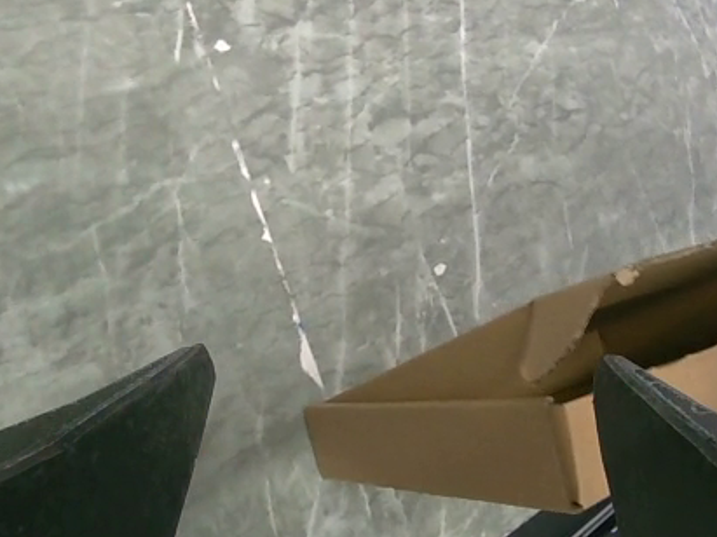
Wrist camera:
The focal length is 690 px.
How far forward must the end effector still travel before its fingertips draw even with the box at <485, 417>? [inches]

0.6

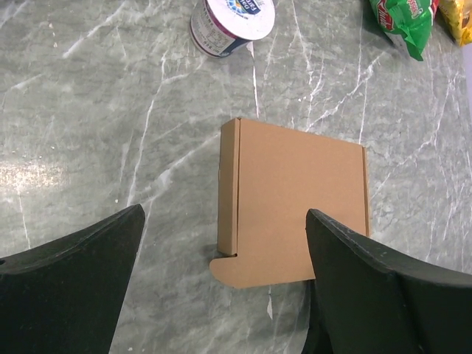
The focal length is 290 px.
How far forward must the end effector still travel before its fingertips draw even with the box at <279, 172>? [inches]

4.5

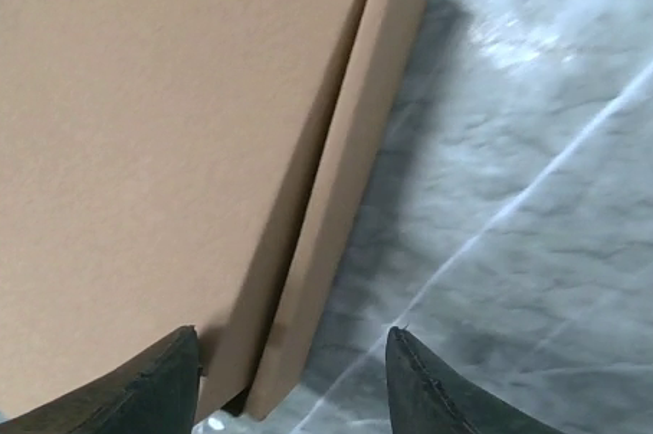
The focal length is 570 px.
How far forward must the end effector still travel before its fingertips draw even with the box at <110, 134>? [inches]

2.2

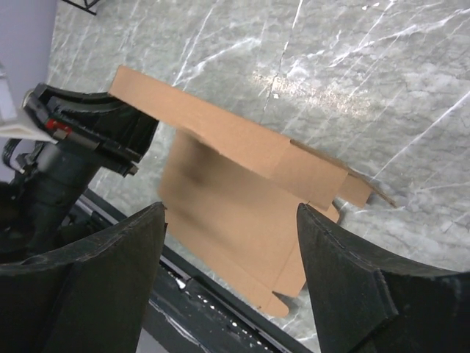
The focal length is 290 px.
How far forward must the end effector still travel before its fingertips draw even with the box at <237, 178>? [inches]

5.9

